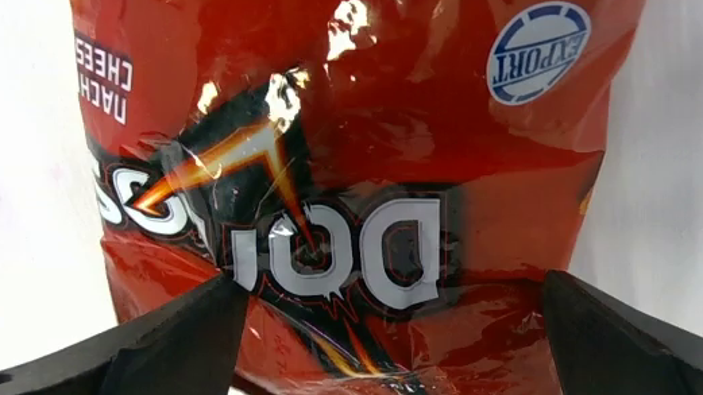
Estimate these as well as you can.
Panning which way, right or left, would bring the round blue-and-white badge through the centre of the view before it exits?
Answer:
right
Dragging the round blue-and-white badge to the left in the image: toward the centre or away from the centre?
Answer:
toward the centre
